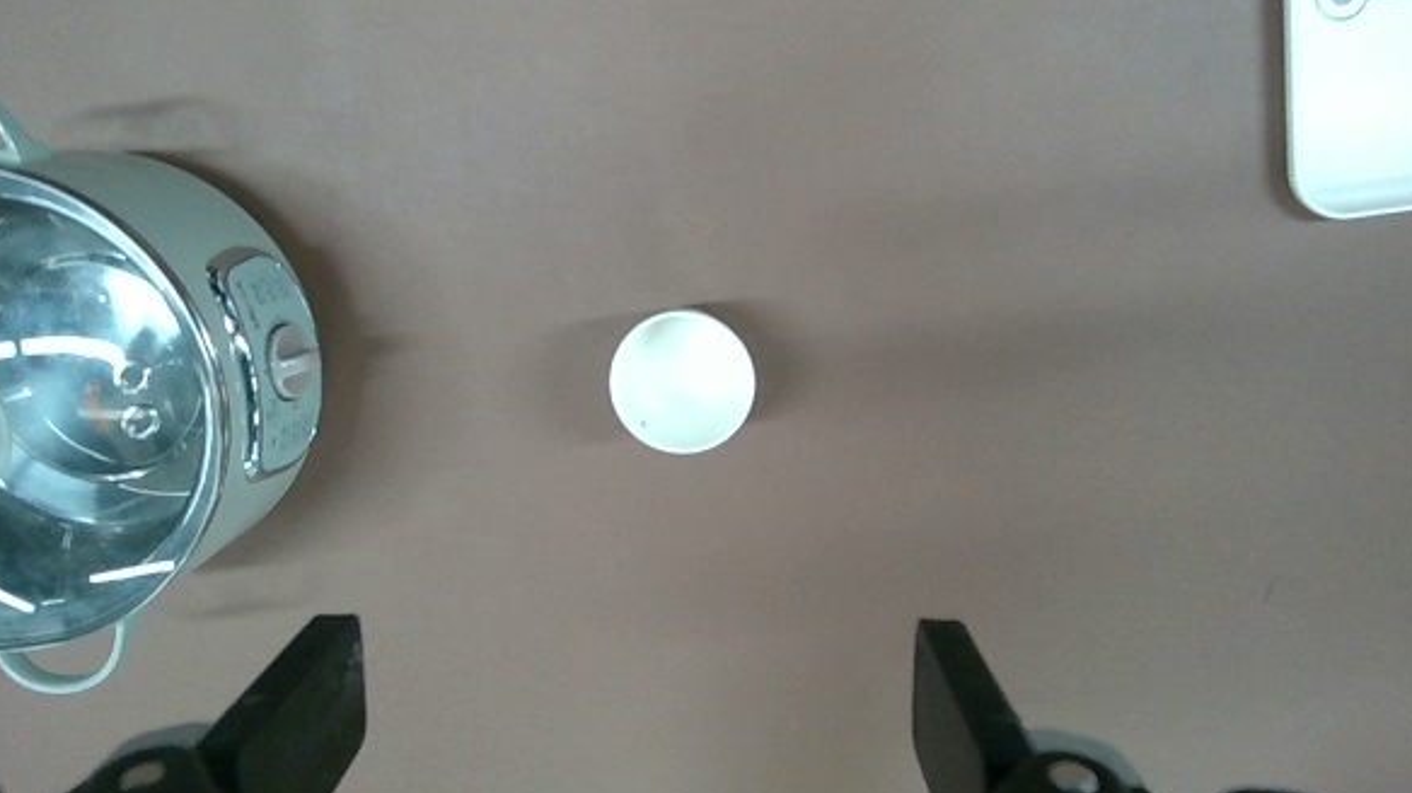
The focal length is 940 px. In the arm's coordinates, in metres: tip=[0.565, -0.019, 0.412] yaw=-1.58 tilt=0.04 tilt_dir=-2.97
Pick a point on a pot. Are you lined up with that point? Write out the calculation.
Pot: pixel (122, 383)
Where the gripper would land: (674, 343)
Gap right in the image ≈ -0.293 m
Gap up in the image ≈ -0.011 m
Image right, in the arm's axes = (cos(yaw), sin(yaw)) = (cos(-1.58), sin(-1.58)) = (-0.009, -1.000)
Image up, in the arm's axes = (-sin(yaw), cos(yaw)) = (1.000, -0.009)
Move = gap right × image right + gap up × image up = -0.293 × (-0.009, -1.000) + (-0.011) × (1.000, -0.009) = (-0.008, 0.293) m
Target = tip + move = (0.565, -0.019) + (-0.008, 0.293) = (0.557, 0.274) m
Length of the move = √((-0.008)² + 0.293²) = 0.293 m
Lined up (within 0.02 m)? 0.293 ≥ 0.02, so no
